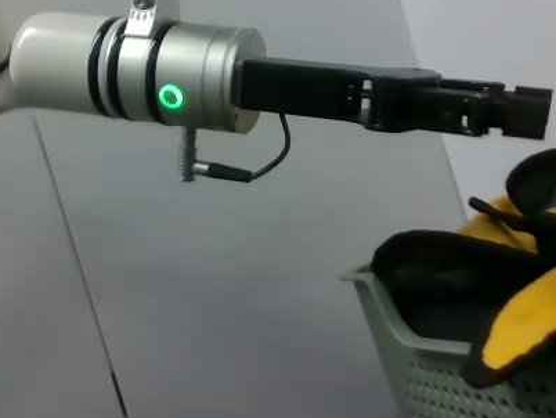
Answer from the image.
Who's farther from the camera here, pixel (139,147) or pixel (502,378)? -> pixel (139,147)
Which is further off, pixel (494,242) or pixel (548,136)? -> pixel (548,136)
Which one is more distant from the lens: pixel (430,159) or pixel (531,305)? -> pixel (430,159)
